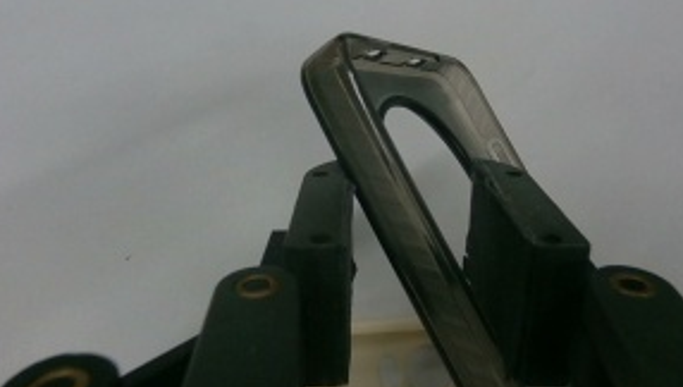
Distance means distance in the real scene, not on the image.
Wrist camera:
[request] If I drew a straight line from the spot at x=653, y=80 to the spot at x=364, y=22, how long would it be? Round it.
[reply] 16 centimetres.
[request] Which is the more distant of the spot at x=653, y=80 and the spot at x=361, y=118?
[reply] The spot at x=653, y=80.
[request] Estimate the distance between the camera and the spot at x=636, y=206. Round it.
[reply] 24 centimetres.
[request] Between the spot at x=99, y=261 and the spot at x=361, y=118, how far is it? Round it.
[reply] 13 centimetres.
